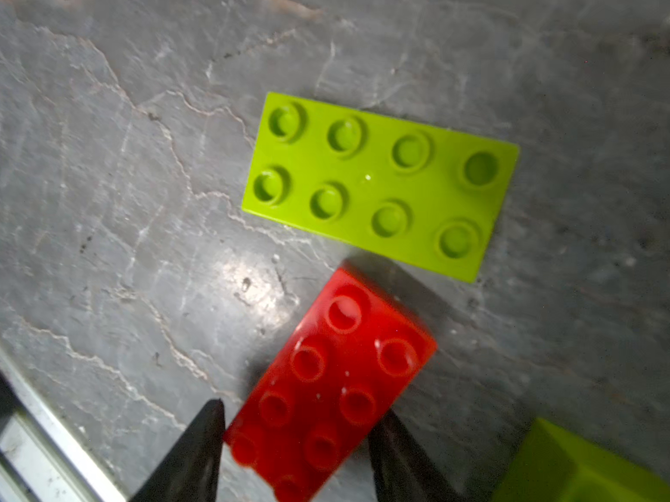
<question>At what distance from the camera does the red lego at x=332, y=383 appear in cm?</question>
<answer>Around 8.0 centimetres.</answer>
<question>Is the gap between the camera and the point at x=205, y=359 smaller than 5 centimetres? True or false?</question>
<answer>False</answer>
<question>20 centimetres — is the flat lime green lego at x=380, y=183 closer than that to the camera? True or false?</question>
<answer>True</answer>
<question>How far away does the point at x=613, y=438 sit from the point where this was shot in cm?</question>
<answer>Depth: 9.1 centimetres.</answer>
<question>Checking: how far is the point at x=73, y=58 from my camera right now in cm?</question>
<answer>10.3 centimetres or so.</answer>
<question>Could you estimate how far the point at x=373, y=279 is from the camera in cm?</question>
<answer>Approximately 9.5 centimetres.</answer>
<question>how far between the flat lime green lego at x=380, y=183 and the red lego at x=332, y=383
I need it in cm.</question>
<answer>My estimate is 5.2 centimetres.</answer>
